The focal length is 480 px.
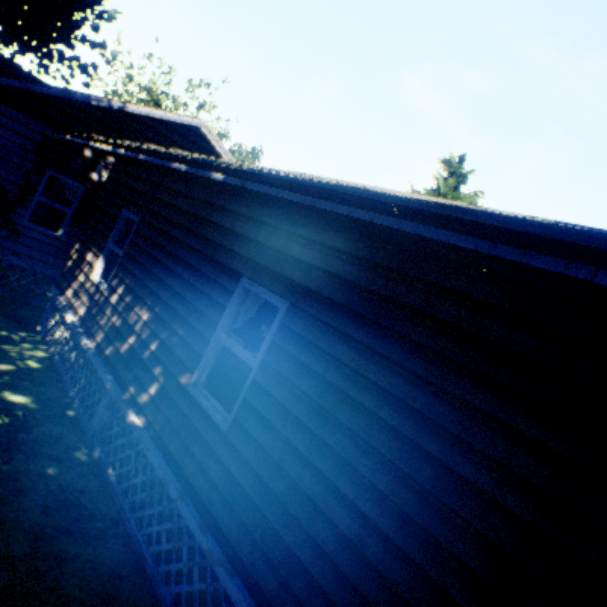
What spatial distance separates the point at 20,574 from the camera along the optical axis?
4.71 meters

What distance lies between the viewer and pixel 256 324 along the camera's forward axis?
599 inches

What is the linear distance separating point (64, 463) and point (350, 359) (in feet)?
15.8

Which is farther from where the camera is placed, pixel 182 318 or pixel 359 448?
pixel 182 318

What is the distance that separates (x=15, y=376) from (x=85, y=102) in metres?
7.10

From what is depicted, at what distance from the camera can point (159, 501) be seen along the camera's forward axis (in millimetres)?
7113

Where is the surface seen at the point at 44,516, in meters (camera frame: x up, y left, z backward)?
(-2.52, 3.06, -5.61)

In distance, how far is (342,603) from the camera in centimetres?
381

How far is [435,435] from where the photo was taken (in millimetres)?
3725

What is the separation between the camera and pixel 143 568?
5.67 meters

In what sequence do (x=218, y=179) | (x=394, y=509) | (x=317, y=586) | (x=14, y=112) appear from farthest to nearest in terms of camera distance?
1. (x=14, y=112)
2. (x=218, y=179)
3. (x=317, y=586)
4. (x=394, y=509)

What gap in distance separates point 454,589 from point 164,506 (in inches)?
147

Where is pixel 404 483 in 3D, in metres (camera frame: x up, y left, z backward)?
(-1.35, -0.75, -3.77)

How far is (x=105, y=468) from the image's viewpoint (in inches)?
279

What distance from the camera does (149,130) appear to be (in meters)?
13.2

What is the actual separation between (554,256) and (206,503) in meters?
4.36

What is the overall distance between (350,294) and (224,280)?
7.18ft

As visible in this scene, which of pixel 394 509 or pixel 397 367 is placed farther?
pixel 397 367

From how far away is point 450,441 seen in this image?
3.63 metres

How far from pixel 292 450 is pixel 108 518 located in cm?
319

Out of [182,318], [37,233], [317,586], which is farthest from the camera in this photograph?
[37,233]

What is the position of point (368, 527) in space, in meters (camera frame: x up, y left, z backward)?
(-1.73, -0.49, -3.86)

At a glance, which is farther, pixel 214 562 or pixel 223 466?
pixel 223 466
